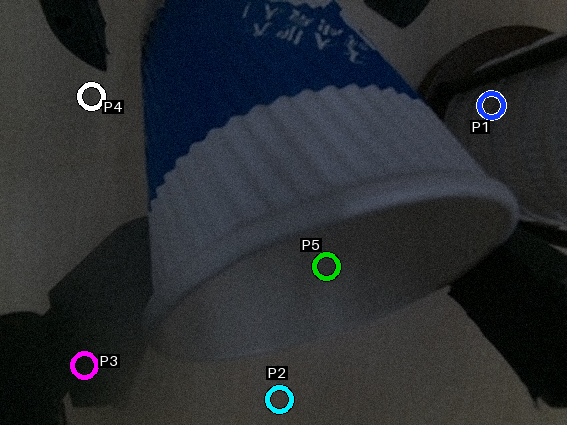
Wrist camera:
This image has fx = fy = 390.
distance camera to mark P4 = 17.1 centimeters
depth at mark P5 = 10.0 centimeters
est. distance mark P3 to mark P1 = 16.0 centimeters
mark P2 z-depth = 20.4 centimeters
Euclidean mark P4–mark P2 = 17.7 centimeters
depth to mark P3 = 6.3 centimeters
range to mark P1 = 15.2 centimeters
